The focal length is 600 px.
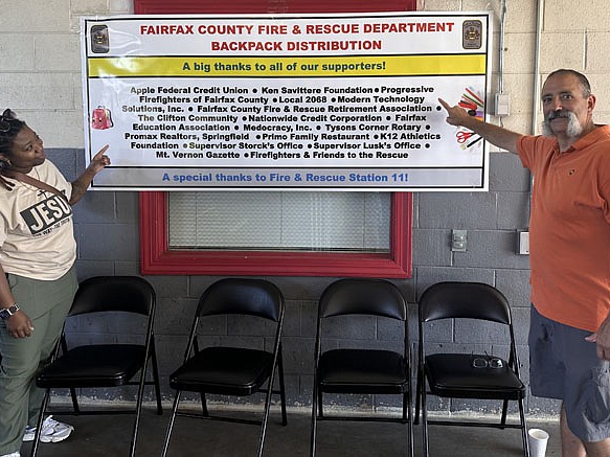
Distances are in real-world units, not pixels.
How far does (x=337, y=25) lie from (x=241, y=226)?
1.14 metres

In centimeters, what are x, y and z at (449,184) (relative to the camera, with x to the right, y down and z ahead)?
(72, -22, 299)

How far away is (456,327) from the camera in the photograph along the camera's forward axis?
311cm

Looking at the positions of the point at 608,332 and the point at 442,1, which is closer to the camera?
the point at 608,332

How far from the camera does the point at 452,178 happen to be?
299cm

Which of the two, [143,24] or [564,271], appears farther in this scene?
[143,24]

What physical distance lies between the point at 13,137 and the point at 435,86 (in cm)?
193

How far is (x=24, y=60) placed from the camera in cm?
313

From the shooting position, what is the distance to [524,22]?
9.47ft

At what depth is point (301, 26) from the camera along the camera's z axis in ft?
9.69

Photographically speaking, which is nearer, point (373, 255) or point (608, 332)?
point (608, 332)

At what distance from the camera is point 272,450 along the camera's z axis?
285cm

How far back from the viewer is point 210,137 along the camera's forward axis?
10.0 ft

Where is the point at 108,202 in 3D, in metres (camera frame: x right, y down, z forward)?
(-1.05, -0.14, 3.21)

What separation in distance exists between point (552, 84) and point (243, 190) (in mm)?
1555

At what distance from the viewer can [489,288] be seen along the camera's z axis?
2948 mm

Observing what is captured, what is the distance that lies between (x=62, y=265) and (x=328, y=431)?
154 cm

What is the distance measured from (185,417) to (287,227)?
1155 mm

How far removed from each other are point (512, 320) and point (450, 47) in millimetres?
1398

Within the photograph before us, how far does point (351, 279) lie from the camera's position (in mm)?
3017

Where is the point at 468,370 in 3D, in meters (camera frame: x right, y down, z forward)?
(0.73, 0.64, 2.67)
